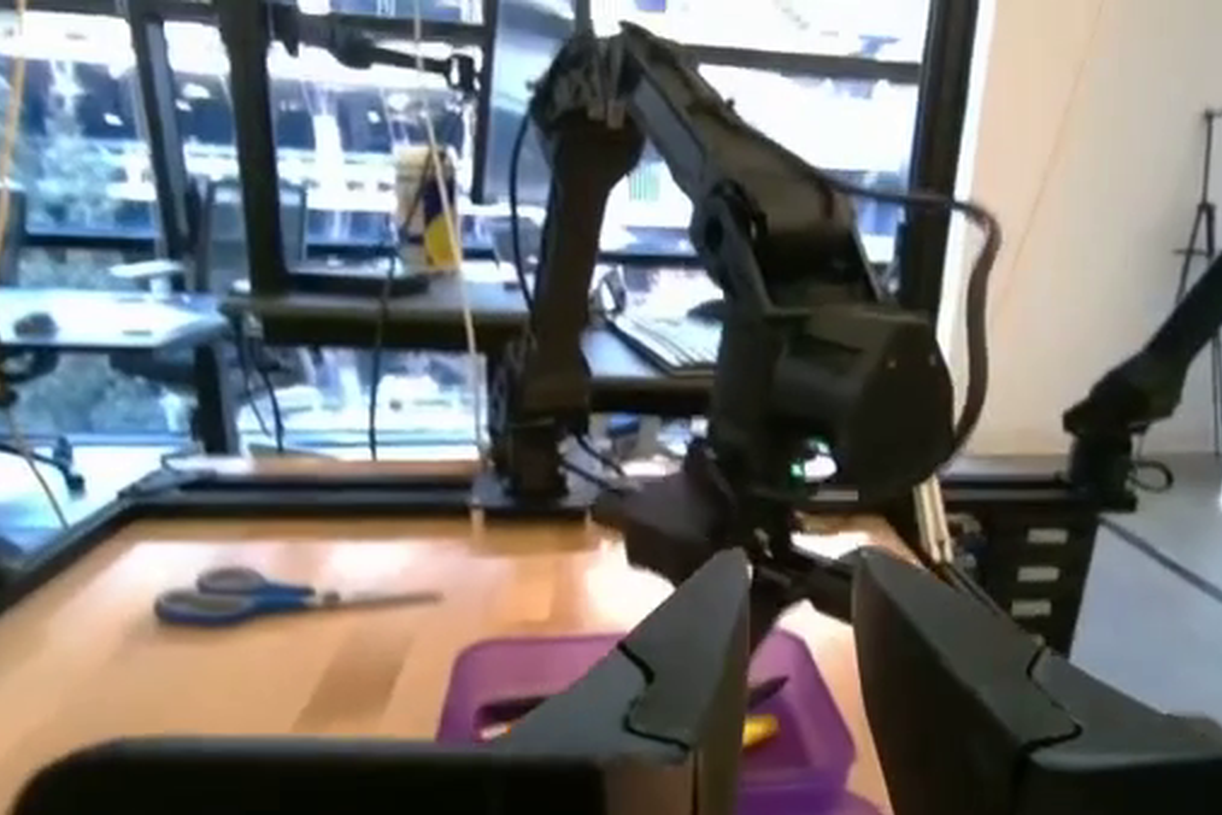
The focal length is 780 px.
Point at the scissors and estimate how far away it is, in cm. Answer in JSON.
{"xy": [230, 599], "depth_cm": 57.9}
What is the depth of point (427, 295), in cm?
115.3
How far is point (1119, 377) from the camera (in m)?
0.81
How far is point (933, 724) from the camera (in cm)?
7.5
